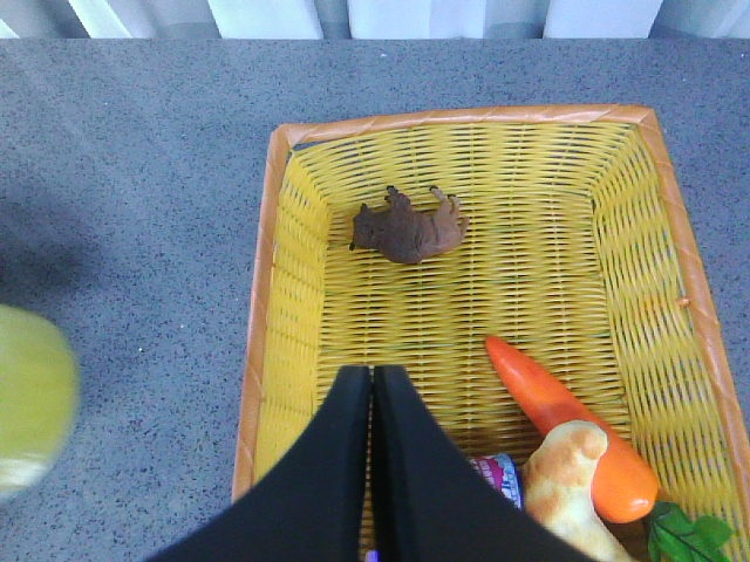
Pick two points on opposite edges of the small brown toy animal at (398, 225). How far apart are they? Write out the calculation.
True span ≈ 9.0 cm
Edges: (354, 225), (468, 225)
Span in pixels = 468 - 354 = 114 px
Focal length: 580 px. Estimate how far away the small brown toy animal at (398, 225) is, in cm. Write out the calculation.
Distance from the camera = focal length · true span / span in pixels = 580 · 9.0 / 114 = 45.8 cm
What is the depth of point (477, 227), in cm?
45.6
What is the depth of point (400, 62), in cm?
54.3
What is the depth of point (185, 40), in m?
0.566
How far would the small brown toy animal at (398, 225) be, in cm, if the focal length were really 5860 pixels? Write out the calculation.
Distance from the camera = focal length · true span / span in pixels = 5860 · 9.0 / 114 = 462.6 cm
